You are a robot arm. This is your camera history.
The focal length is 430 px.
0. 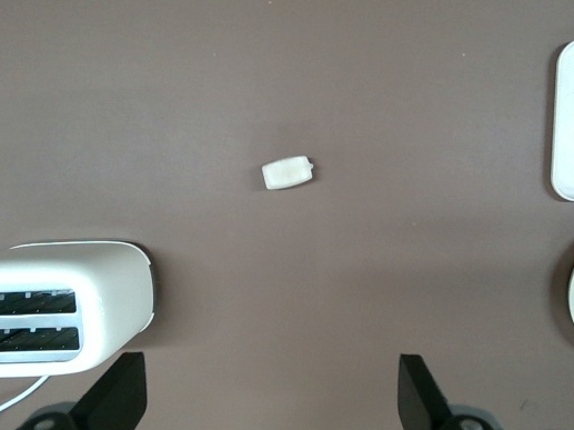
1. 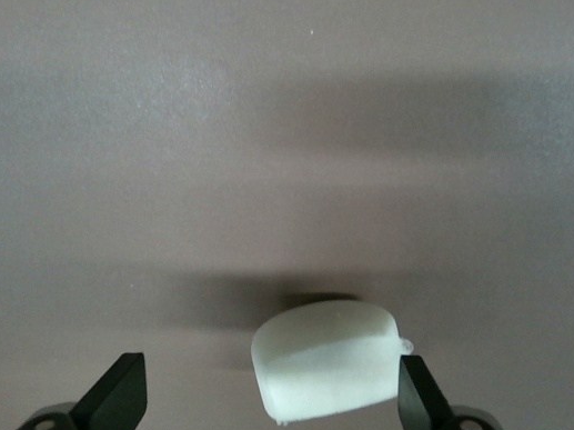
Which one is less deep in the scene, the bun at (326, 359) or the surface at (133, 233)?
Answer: The bun at (326, 359).
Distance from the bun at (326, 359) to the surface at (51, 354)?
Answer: Approx. 0.143 m.
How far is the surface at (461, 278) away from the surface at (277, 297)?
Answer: Approx. 0.085 m.
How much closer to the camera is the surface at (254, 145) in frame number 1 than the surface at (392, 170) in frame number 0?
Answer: 0.412 m.
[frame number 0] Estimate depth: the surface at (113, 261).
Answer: Approx. 0.532 m.
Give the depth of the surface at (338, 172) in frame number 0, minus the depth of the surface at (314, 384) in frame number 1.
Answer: 0.435 m.
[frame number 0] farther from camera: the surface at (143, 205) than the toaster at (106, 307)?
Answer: Yes.
